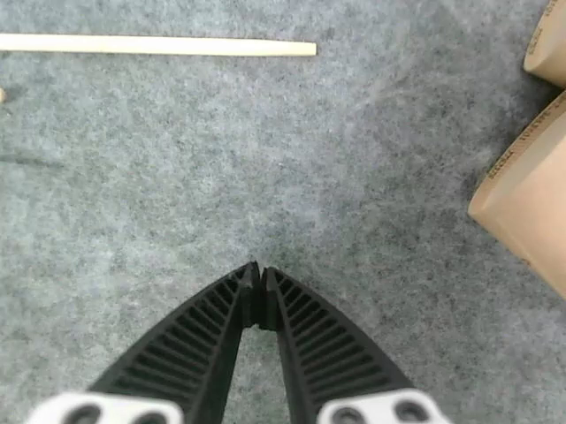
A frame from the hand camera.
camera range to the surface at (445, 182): 143 millimetres
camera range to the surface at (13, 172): 139 millimetres
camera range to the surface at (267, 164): 143 millimetres
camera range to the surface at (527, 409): 137 millimetres
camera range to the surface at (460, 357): 138 millimetres
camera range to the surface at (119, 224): 138 millimetres
